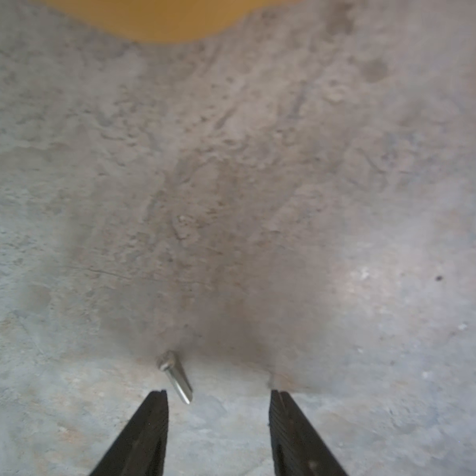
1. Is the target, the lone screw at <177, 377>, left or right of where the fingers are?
Left.
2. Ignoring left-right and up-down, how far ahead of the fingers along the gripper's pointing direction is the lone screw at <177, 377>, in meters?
It's 0.011 meters.
